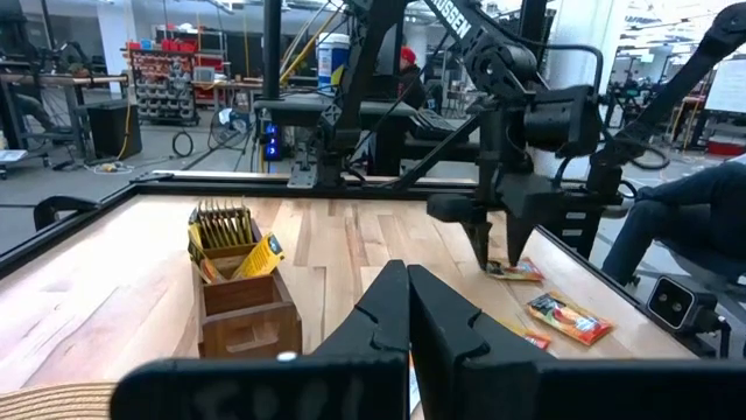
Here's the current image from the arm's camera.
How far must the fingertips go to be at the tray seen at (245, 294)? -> approx. 30.9 cm
